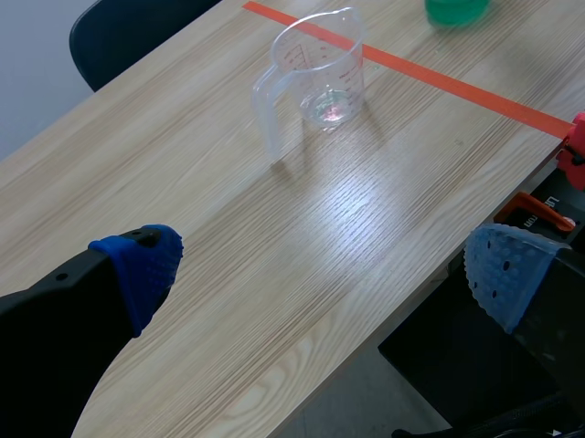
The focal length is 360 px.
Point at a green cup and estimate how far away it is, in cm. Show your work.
Position in the image: (450, 17)
Opposite edges: (427, 13), (483, 13)
Apparent size = 483 - 427 = 56 px
Real size ≈ 6.4 cm
Distance from the camera = focal length × real size / apparent size = 360 × 6.4 / 56 = 41.1 cm
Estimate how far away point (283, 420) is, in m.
0.26
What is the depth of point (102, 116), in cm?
54.7
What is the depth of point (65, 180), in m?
0.49
